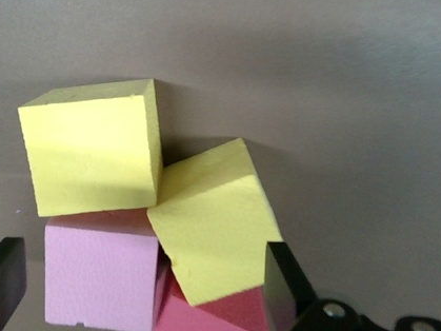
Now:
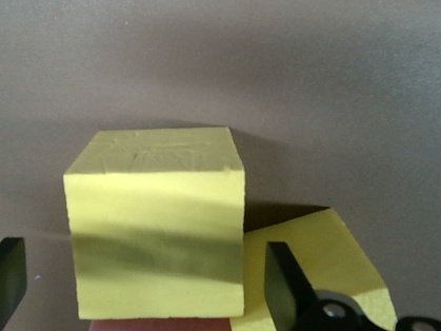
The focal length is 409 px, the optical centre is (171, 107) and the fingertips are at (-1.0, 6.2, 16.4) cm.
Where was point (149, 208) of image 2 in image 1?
[80, 127]
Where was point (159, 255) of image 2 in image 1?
[90, 163]
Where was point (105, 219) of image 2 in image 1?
[49, 138]
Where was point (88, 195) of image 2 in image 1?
[36, 121]
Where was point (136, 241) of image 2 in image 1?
[73, 153]
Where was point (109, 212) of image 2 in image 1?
[52, 132]
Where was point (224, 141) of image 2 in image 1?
[143, 84]
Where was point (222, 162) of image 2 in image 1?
[131, 92]
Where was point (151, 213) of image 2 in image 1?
[81, 131]
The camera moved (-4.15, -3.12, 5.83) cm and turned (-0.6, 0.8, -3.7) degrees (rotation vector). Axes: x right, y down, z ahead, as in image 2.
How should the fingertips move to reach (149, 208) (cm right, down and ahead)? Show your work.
Match in image 1: (80, 127)
Lens distortion: small
With the camera's turn undone = (80, 127) rotated by (0.6, -0.8, 3.7) degrees = (73, 117)
Shift in y = 117 - 208 = -91 px
Pixels from centre = 117 - 107 = 10 px
Depth = (focal length · move down - pixels from centre · move ahead) / shift = (409 · (-3.12) - 10 · 5.83) / (-91) = (-1276.08 - 58.3) / (-91) = -1334.38 / (-91) = 14.7 cm
Right of the camera = (x - centre x) · depth / focal length = (149 - 171) · 14.7 / 409 = -0.8 cm
Down from the camera = (y - centre y) · depth / focal length = (208 - 107) · 14.7 / 409 = 3.6 cm
Offset = (right, down, depth) - fingertips = (-0.8, 3.6, 14.7) - (-1.0, 6.2, 16.4) = (0.2, -2.6, -1.7) cm
Between the fingers? no
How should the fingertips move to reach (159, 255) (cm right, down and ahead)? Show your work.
Match in image 1: (90, 163)
Lens distortion: small
With the camera's turn undone = (90, 163) rotated by (0.6, -0.8, 3.7) degrees = (81, 153)
Shift in y = 153 - 255 = -102 px
Pixels from centre = 153 - 107 = 46 px
Depth = (focal length · move down - pixels from centre · move ahead) / shift = (409 · (-3.12) - 46 · 5.83) / (-102) = (-1276.08 - 268.18) / (-102) = -1544.26 / (-102) = 15.1 cm
Right of the camera = (x - centre x) · depth / focal length = (159 - 171) · 15.1 / 409 = -0.4 cm
Down from the camera = (y - centre y) · depth / focal length = (255 - 107) · 15.1 / 409 = 5.5 cm
Offset = (right, down, depth) - fingertips = (-0.4, 5.5, 15.1) - (-1.0, 6.2, 16.4) = (0.6, -0.7, -1.3) cm
Between the fingers? yes
